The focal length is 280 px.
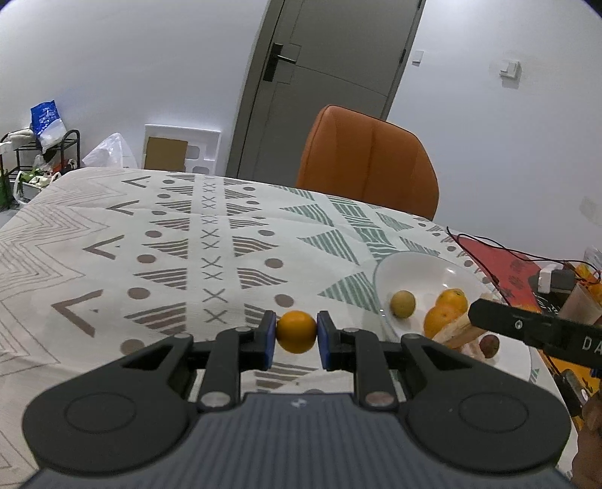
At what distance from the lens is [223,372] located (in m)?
0.072

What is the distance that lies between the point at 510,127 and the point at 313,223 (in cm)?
96.0

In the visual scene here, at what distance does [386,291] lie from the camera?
255mm

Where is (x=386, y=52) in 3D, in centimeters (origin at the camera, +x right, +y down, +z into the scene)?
(53.0, -119.6, 131.5)

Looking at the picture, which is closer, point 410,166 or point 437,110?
point 410,166

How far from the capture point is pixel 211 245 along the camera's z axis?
0.274 metres

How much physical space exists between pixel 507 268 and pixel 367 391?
0.632m

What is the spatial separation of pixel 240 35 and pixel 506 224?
1.528 meters

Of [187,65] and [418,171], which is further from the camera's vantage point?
[187,65]

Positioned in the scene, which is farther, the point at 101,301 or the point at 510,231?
the point at 510,231

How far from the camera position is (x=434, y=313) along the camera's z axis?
0.235m

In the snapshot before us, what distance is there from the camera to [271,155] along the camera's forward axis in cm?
158.6

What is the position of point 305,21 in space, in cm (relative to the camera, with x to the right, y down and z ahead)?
(3.9, -125.8, 114.7)

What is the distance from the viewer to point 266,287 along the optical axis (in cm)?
24.7

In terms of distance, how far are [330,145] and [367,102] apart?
3.678ft

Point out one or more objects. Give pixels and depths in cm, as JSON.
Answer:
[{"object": "yellowish round fruit", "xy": [403, 304], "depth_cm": 25.1}, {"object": "white plate", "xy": [414, 267], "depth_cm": 30.1}, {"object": "orange chair", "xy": [371, 160], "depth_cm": 75.0}, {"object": "reddish fruit", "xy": [490, 346], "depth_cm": 22.9}]

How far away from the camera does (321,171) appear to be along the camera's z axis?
0.638 meters

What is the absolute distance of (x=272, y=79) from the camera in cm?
132.9
